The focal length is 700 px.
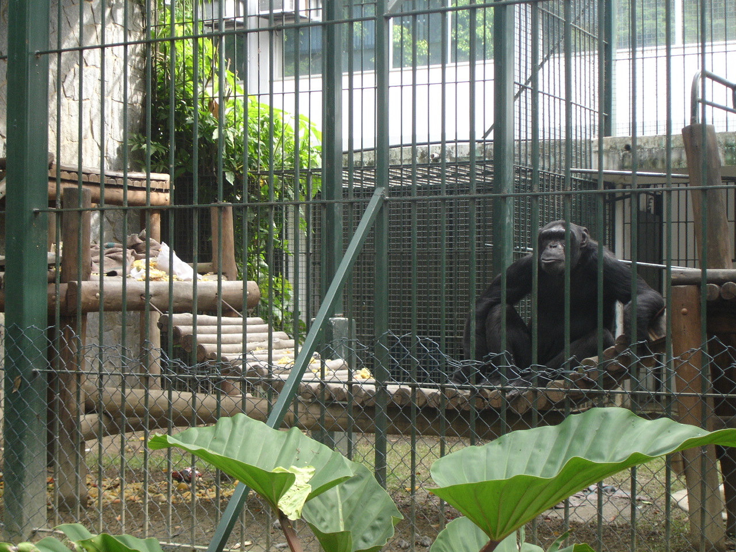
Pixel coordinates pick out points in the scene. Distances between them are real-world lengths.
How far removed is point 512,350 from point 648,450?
291 cm

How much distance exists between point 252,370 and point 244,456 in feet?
6.12

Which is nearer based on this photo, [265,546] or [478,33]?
[265,546]

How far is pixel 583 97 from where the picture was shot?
284 inches

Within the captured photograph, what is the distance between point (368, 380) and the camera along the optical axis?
395 centimetres

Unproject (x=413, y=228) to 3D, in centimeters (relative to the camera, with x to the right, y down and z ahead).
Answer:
(22, -23, 333)

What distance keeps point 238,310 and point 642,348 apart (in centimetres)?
314

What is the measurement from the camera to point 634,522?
298cm

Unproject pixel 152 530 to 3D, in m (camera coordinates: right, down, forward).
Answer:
(-1.30, 1.53, 4.17)

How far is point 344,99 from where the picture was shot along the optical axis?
8.30m

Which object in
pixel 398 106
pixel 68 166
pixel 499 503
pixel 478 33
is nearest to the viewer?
pixel 499 503

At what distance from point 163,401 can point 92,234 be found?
10.00ft

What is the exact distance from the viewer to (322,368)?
3373 millimetres

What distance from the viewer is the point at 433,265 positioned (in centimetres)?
749

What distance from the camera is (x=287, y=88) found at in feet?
34.2

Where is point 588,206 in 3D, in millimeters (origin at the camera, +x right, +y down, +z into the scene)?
(2354, -746, 7422)

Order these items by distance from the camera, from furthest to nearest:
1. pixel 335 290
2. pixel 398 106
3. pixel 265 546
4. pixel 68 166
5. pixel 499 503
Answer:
pixel 398 106, pixel 68 166, pixel 265 546, pixel 335 290, pixel 499 503

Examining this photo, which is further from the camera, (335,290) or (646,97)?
(646,97)

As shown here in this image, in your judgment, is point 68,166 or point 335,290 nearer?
point 335,290

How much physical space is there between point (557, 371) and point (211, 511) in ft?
8.90

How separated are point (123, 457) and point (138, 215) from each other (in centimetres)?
432

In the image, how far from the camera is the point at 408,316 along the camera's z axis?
7.88 meters

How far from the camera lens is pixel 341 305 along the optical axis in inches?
232
